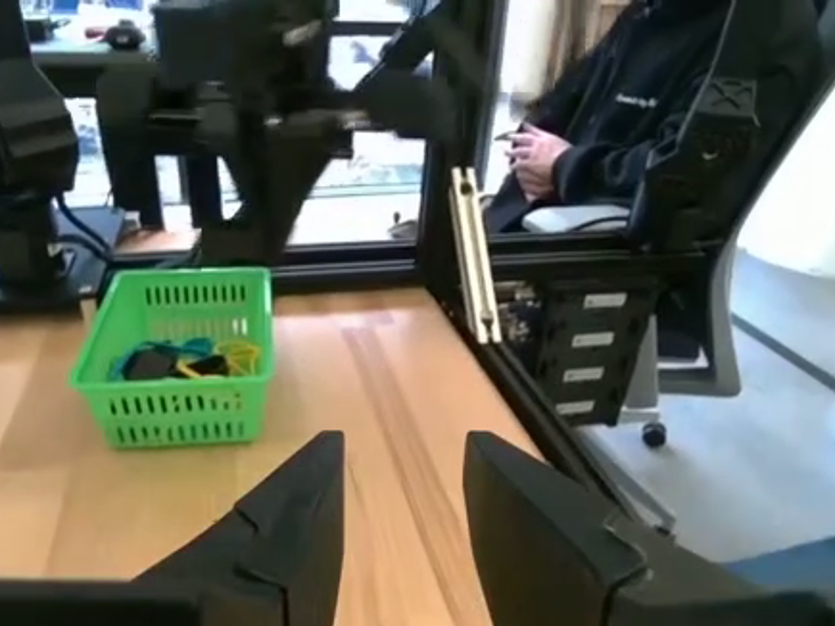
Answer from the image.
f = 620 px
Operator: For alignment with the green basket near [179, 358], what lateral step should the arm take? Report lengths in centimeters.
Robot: 12.1 left
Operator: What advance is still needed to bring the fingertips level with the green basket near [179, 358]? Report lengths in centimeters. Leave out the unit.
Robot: 28.7
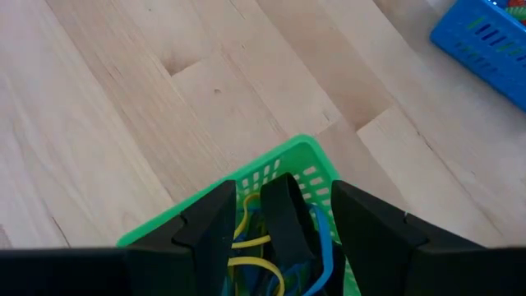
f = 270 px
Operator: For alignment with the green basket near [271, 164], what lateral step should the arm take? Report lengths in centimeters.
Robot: 0.5 left
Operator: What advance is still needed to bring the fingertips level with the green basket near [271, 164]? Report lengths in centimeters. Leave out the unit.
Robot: 3.8
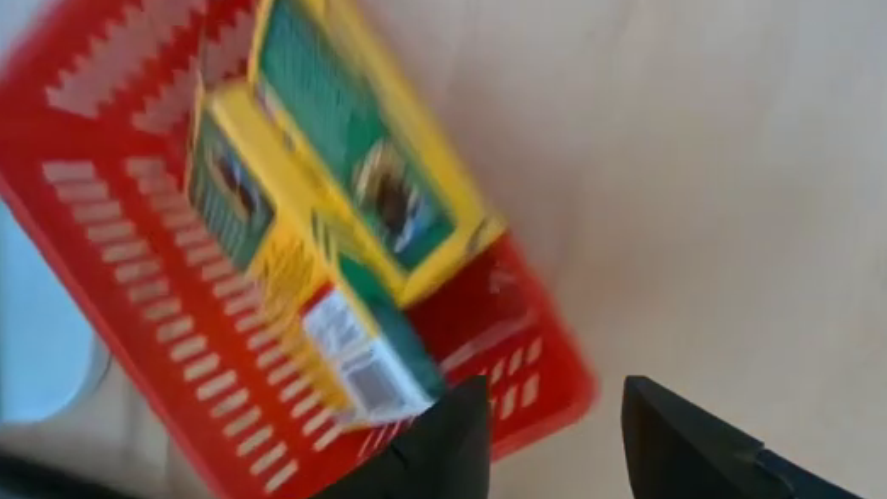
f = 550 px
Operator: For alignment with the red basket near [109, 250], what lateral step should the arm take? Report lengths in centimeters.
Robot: 12.8 left
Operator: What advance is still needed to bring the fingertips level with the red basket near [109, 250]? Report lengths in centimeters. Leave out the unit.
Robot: 6.1
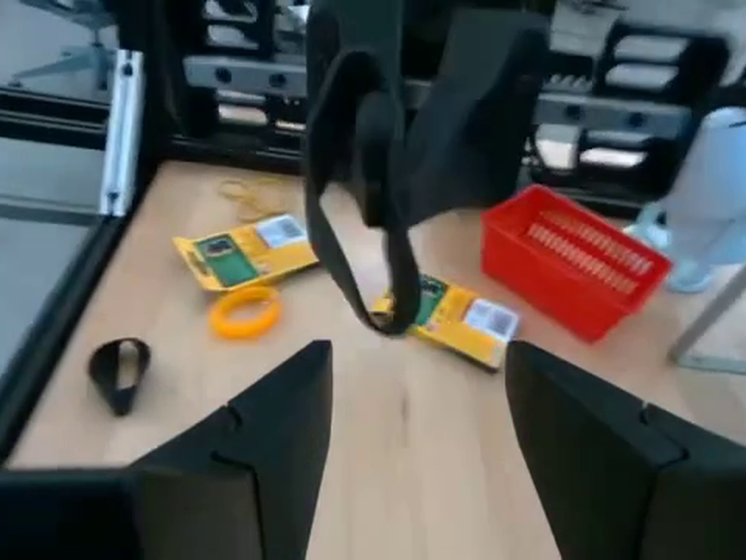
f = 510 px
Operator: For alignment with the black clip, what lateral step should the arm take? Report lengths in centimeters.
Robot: 18.1 left
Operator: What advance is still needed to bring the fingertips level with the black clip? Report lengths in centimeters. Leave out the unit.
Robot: 19.1
